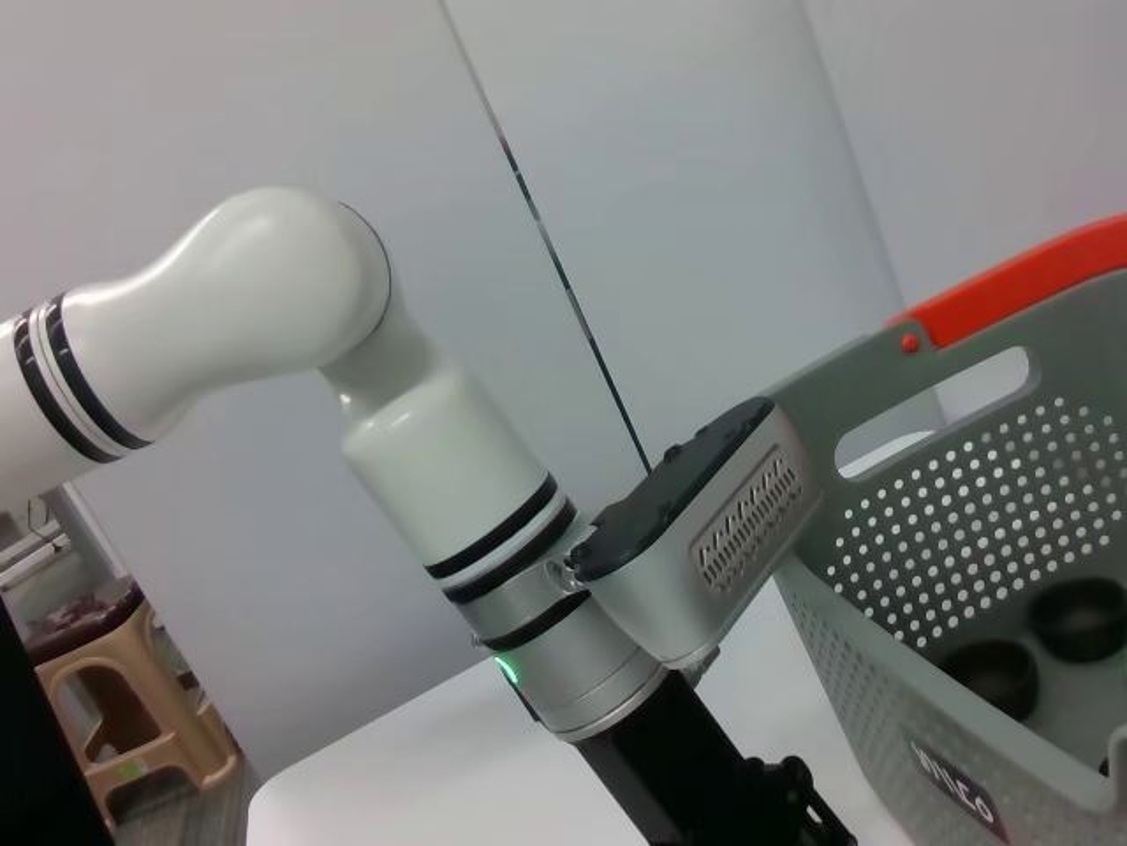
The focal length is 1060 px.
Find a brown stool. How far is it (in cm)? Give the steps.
Position in the image: (99, 642)
Opposite edges: (80, 600), (161, 767)
Apparent size = √((161 - 80)² + (767 - 600)²) = 186 px
Physical size ≈ 40.3 cm
Depth = focal length · physical size / apparent size = 1060 · 40.3 / 186 = 229.7 cm
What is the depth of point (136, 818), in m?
2.36
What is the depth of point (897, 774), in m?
0.42
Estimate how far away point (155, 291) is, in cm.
35.0
